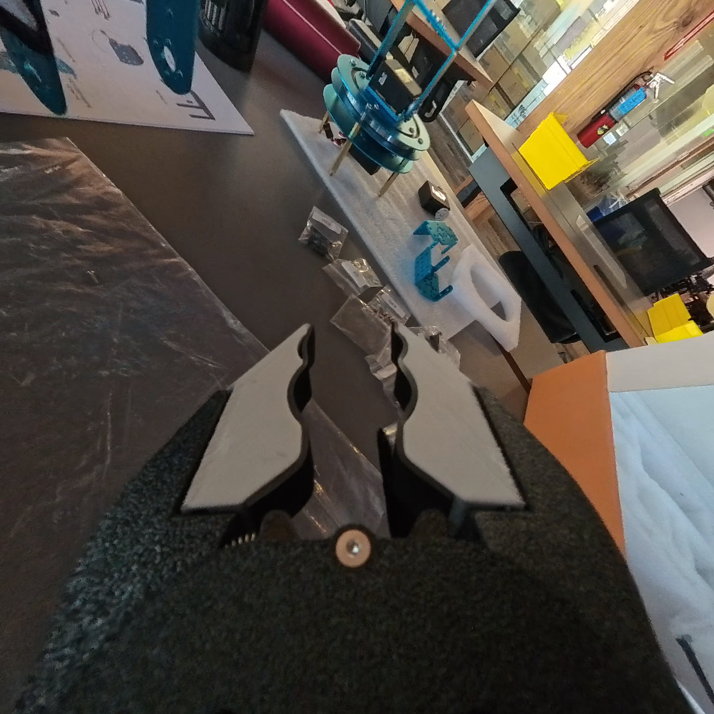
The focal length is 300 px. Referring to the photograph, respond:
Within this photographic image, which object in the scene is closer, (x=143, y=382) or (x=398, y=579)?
(x=398, y=579)

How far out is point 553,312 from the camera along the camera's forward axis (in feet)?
4.800

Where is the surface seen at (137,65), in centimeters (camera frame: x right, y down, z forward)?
(-18.1, -23.9, 24.6)

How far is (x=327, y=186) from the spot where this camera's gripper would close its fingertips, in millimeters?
246

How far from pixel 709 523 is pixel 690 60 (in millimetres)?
3964

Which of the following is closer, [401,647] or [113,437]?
[401,647]

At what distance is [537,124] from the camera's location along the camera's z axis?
195.3 centimetres

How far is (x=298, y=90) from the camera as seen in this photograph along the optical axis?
1.247 ft

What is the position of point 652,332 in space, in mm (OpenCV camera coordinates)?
(1040, -87, 1056)

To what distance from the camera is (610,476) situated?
0.221 metres

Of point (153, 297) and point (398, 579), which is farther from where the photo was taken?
point (153, 297)

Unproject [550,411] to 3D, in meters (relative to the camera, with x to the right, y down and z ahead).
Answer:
(0.211, 0.059, 0.327)

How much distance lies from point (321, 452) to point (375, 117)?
0.302m

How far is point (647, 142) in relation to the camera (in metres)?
3.428

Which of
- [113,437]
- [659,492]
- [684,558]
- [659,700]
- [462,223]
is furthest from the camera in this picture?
[462,223]

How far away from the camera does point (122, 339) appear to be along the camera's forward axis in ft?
0.523

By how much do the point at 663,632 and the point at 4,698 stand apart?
1.287ft

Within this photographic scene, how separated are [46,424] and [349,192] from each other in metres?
0.325

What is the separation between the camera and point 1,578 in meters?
0.107

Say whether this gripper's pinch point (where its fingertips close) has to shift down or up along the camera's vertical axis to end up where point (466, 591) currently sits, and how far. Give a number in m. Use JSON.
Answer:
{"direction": "down", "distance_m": 0.051}

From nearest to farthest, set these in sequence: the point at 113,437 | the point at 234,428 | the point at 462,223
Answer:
the point at 234,428, the point at 113,437, the point at 462,223

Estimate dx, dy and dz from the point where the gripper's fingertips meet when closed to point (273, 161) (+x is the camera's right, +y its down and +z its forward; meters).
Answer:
(-0.081, -0.176, 0.141)

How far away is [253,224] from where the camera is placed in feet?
0.805

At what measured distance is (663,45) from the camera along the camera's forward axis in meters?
1.527

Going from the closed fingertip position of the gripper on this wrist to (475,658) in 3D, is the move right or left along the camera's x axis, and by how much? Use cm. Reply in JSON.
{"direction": "right", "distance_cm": 1.7}

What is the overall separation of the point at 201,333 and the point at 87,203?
0.101 metres

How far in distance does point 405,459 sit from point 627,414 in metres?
0.417
